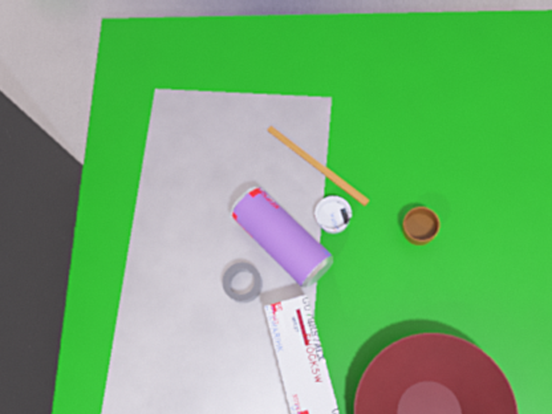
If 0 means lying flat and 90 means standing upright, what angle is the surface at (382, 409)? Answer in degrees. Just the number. 42
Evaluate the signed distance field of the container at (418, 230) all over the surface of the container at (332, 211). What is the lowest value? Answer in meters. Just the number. 0.07
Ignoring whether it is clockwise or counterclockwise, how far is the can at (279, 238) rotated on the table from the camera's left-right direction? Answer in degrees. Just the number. 46
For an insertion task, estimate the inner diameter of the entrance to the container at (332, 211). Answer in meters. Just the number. 0.04
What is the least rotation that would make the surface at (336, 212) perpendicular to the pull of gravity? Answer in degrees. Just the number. 1
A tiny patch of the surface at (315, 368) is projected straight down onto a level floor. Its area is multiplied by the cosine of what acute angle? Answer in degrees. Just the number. 0
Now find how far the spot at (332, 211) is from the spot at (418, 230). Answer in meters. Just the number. 0.11
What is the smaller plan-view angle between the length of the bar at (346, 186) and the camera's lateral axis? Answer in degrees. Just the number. 41
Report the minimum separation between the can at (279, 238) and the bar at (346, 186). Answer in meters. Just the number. 0.07
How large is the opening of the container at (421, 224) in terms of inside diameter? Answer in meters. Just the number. 0.04
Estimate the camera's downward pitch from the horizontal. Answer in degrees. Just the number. 71
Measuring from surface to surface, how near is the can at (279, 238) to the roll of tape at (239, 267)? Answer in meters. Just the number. 0.02
